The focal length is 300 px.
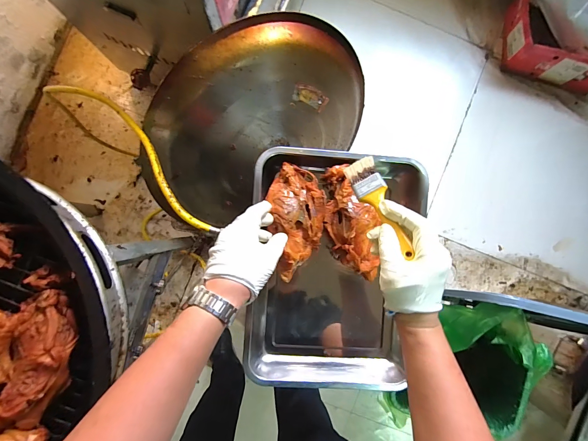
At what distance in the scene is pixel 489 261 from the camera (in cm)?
124.4

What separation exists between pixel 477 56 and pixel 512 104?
250 millimetres

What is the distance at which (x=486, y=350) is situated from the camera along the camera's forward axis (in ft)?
2.960

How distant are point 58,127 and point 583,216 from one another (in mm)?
2110

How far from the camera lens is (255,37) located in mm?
648

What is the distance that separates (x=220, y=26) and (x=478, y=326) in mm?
817

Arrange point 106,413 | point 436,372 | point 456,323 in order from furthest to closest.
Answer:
1. point 456,323
2. point 436,372
3. point 106,413

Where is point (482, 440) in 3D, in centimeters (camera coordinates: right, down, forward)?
(19.5, 22.9, 31.5)

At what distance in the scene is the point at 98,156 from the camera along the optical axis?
1184 mm

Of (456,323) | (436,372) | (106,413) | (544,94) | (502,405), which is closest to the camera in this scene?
(106,413)

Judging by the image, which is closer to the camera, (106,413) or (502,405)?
(106,413)

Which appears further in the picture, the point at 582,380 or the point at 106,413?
the point at 582,380

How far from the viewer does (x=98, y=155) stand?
46.62 inches

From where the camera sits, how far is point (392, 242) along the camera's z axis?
370 millimetres

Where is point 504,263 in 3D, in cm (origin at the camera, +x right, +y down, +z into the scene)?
(86.1, 17.5, 124.2)

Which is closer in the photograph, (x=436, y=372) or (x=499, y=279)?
(x=436, y=372)

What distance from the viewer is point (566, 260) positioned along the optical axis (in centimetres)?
126.7

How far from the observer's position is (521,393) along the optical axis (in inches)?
30.86

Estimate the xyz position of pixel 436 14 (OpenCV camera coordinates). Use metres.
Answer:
(0.607, -0.876, 1.290)

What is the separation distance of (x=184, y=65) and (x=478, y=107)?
117.4 centimetres

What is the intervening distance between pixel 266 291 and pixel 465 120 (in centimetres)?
118.1

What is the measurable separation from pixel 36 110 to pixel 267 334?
1.275 metres

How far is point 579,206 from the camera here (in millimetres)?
1251
